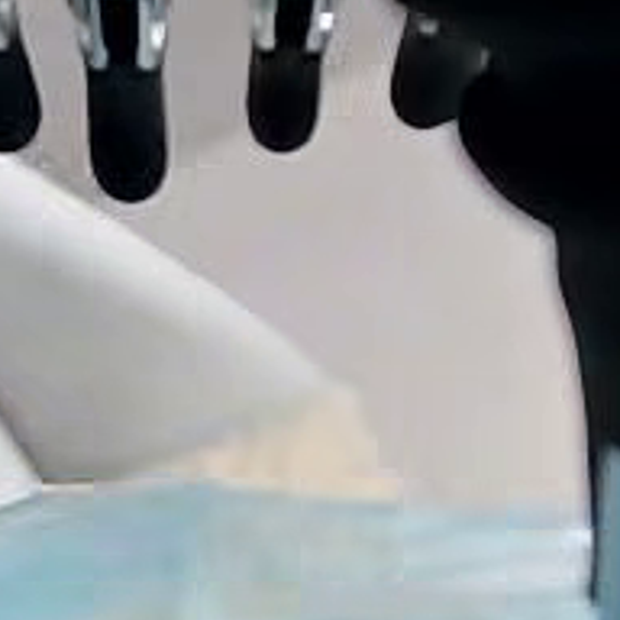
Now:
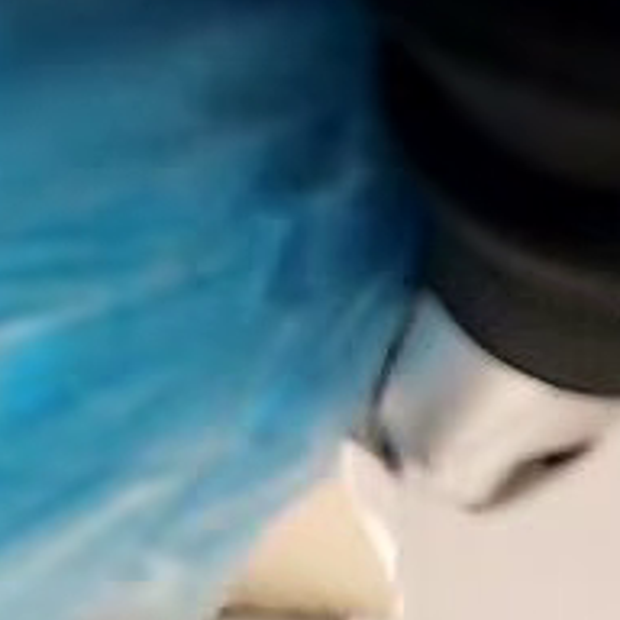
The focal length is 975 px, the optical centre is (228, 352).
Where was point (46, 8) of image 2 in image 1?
out of view
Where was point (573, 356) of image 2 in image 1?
on the gripper
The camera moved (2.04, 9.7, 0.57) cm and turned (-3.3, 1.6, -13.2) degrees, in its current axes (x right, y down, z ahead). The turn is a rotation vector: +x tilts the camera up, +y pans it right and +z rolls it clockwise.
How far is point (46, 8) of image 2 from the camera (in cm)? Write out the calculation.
In image 1: out of view, so can't triangulate
Depth ≈ 7.2 cm
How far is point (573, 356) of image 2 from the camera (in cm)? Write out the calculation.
In image 1: it moves with the camera, so can't triangulate
Depth ≈ 7.6 cm
